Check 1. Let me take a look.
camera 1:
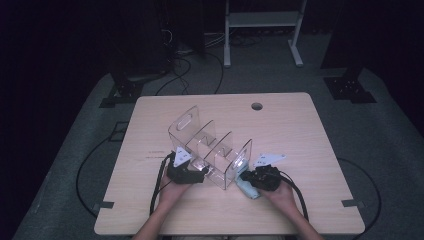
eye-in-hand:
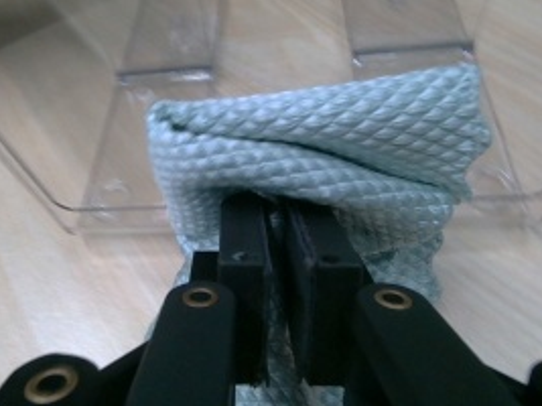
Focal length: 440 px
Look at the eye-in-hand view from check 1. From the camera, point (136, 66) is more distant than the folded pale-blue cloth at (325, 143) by 10cm.
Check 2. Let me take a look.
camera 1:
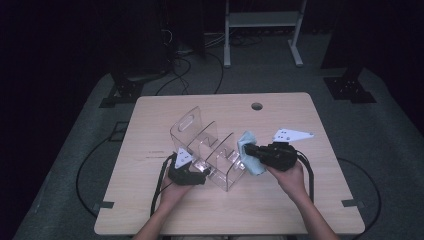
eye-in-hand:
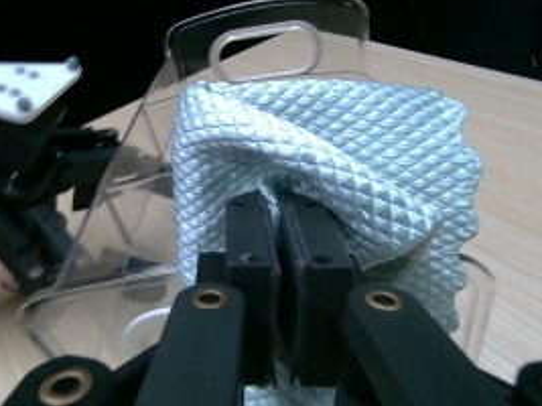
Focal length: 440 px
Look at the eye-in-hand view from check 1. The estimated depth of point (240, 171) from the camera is 9cm.
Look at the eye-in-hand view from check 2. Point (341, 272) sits 7cm from the camera.
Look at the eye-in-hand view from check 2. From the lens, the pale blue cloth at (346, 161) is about 9cm away.
